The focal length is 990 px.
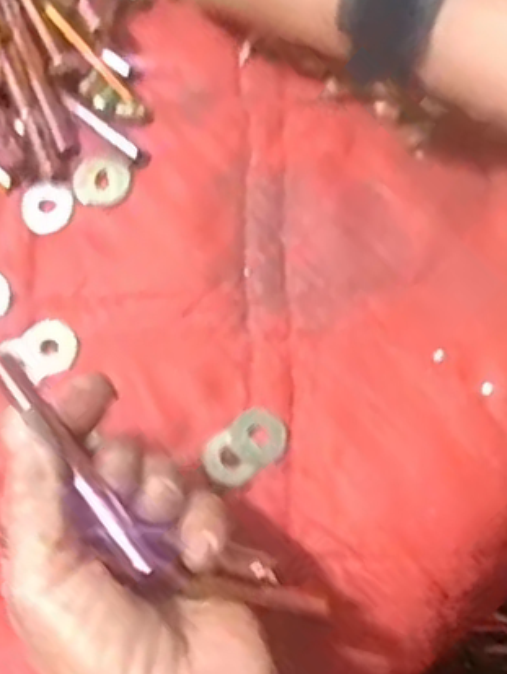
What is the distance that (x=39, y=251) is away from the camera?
0.416m

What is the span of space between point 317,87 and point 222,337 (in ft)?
0.398

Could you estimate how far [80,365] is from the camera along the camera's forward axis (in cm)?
39.7

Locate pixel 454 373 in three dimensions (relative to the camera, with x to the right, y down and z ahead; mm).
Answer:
(77, 14, 382)

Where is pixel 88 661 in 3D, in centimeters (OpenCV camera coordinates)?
(-4.6, 9.0, 27.2)

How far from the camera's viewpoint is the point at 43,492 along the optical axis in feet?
0.974

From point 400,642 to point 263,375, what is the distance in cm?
11.3

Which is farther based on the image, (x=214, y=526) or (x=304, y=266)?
(x=304, y=266)

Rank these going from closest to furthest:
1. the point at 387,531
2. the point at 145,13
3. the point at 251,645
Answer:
1. the point at 251,645
2. the point at 387,531
3. the point at 145,13

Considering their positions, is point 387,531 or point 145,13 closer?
point 387,531

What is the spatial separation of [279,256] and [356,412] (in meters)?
0.075

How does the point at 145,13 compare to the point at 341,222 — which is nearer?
the point at 341,222

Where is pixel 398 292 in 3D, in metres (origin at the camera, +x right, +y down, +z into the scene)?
(0.058, -0.018, 0.394)

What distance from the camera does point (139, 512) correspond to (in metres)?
0.312

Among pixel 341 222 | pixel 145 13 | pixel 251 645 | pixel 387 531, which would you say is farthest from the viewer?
pixel 145 13

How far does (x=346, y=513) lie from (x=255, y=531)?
3.5 centimetres

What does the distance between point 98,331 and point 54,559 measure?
13.4 cm

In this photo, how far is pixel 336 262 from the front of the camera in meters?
0.402

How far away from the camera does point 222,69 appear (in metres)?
0.437

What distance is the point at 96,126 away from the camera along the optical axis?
0.425m

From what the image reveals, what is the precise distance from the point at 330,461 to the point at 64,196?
15.9 centimetres

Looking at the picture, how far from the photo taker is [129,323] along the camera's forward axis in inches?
15.80

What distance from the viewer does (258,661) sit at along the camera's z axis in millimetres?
288
